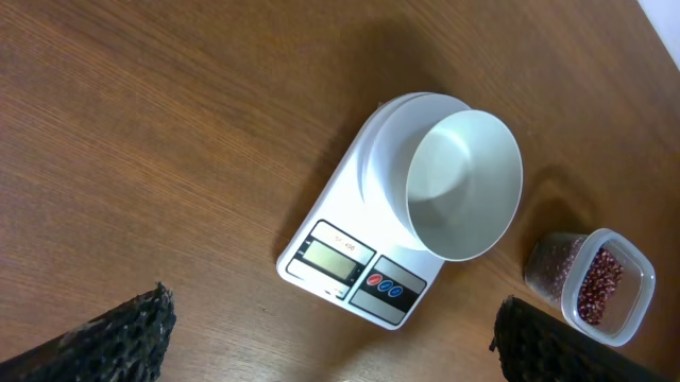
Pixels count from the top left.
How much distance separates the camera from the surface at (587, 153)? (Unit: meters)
0.464
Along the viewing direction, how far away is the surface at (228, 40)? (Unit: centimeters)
26.4
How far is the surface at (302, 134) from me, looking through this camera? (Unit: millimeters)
298
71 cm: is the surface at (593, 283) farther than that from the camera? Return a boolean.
False
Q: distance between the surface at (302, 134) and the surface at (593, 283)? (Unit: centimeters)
40.4
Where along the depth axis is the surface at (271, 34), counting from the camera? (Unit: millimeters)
276
